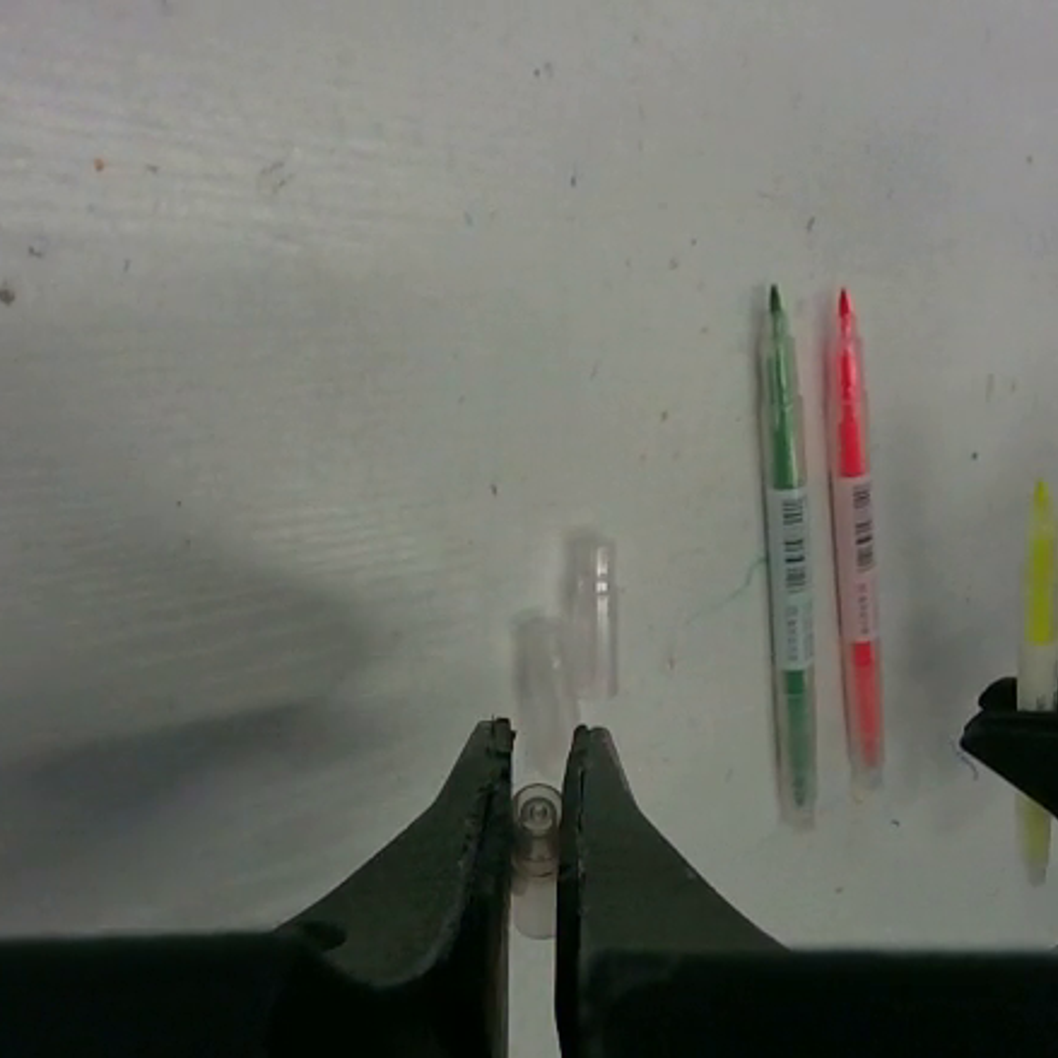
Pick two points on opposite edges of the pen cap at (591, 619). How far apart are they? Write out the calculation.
True size ≈ 3.6 cm
Endpoints: (591, 533), (591, 697)
Size in pixels = 697 - 533 = 164 px
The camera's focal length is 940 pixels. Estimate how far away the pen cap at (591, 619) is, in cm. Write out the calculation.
Distance = focal length · true size / size in pixels = 940 · 3.6 / 164 = 20.6 cm
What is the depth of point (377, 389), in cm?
15.4
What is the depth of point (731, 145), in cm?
19.2
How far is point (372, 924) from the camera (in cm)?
7.6
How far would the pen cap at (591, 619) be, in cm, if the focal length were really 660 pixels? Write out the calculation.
Distance = focal length · true size / size in pixels = 660 · 3.6 / 164 = 14.5 cm
